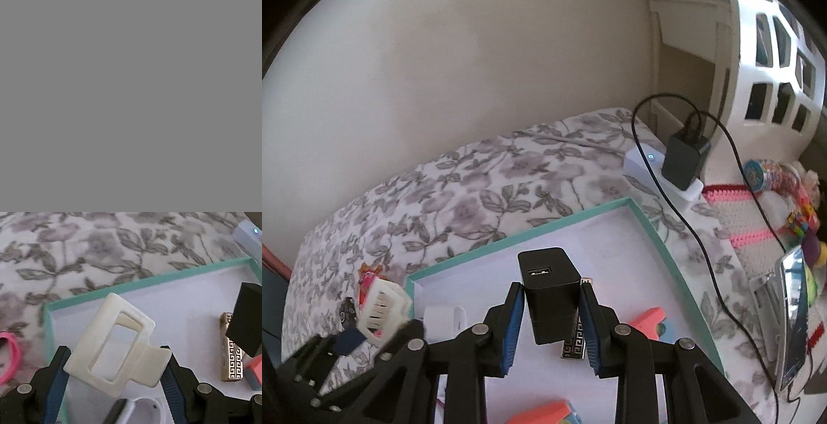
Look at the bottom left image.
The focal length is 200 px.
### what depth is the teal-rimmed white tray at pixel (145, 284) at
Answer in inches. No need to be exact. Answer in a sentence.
In this image, the depth of the teal-rimmed white tray at pixel (145, 284) is roughly 9 in.

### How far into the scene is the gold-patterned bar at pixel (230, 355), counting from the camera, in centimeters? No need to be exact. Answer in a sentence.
The gold-patterned bar at pixel (230, 355) is at a depth of 20 cm.

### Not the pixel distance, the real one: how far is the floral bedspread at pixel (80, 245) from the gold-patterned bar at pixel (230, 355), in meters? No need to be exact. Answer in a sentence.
Going straight from the floral bedspread at pixel (80, 245) to the gold-patterned bar at pixel (230, 355) covers 0.24 m.

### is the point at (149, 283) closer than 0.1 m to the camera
no

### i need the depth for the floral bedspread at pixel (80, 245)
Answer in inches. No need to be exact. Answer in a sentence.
The floral bedspread at pixel (80, 245) is at a depth of 10 in.

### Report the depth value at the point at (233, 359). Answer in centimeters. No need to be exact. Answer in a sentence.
The point at (233, 359) appears at a camera distance of 19 cm.

